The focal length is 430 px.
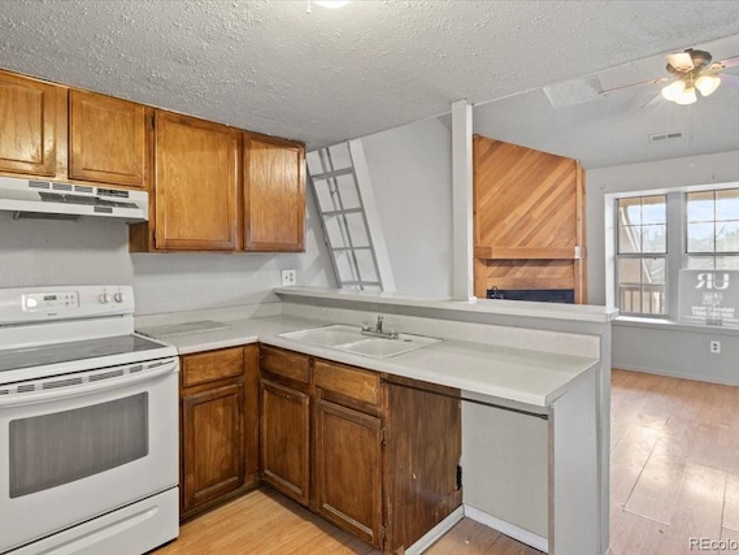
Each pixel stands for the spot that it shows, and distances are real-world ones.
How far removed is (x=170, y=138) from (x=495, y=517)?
2.65 metres

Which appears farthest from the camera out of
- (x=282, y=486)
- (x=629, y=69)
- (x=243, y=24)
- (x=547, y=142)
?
(x=547, y=142)

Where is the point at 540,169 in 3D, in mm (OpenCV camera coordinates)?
(2258, -1424, 5772)

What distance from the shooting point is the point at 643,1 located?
4.81 ft

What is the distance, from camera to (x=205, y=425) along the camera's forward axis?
2.22 meters

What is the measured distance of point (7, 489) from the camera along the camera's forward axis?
1579 millimetres

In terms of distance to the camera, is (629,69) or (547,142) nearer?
(629,69)

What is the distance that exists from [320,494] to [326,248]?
2.15 m

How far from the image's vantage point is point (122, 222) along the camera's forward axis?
2.50 meters

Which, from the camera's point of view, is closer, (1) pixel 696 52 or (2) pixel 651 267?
(1) pixel 696 52

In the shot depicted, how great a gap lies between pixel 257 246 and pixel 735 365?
16.5 feet

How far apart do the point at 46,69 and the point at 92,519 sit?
196 cm

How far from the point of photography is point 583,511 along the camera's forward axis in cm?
170

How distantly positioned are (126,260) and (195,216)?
49cm

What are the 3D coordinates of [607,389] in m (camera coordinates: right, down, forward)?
(0.99, 0.47, 1.84)

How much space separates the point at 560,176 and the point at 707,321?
92.2 inches

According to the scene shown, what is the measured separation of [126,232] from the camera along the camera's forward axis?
2527 mm

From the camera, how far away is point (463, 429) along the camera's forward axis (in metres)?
2.23

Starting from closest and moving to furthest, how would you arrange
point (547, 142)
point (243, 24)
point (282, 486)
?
point (243, 24)
point (282, 486)
point (547, 142)

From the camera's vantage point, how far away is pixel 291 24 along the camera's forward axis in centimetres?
157

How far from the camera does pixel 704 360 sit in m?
4.80

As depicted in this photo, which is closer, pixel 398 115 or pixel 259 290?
pixel 398 115

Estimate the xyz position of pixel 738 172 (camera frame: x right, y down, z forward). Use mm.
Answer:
(3886, -1111, 4666)
